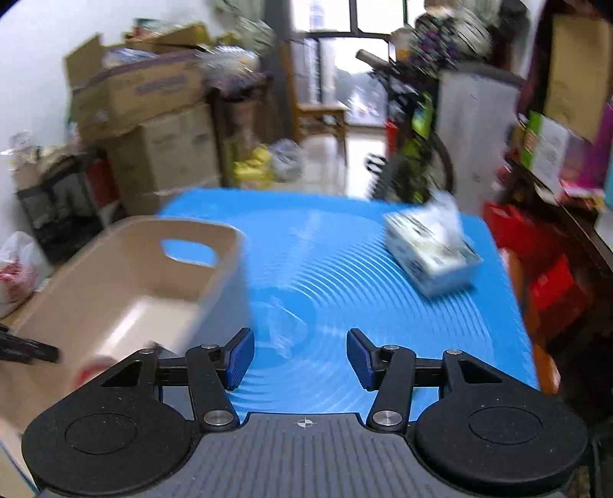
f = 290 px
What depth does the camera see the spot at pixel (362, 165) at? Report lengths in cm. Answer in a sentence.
The range from the camera to the spot at pixel (362, 165) is 202.0 cm.

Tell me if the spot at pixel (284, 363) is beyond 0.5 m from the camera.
no

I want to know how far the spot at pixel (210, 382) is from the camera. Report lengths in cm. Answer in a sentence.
Looking through the camera, the spot at pixel (210, 382) is about 7.2 cm away.

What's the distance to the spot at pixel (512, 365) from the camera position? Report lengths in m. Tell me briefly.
The depth of the spot at pixel (512, 365) is 0.257 m.

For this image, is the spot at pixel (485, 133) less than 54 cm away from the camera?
no

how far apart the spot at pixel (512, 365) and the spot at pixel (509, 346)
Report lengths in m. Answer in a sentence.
The actual distance between the spot at pixel (512, 365) and the spot at pixel (509, 346) is close to 0.028 m.

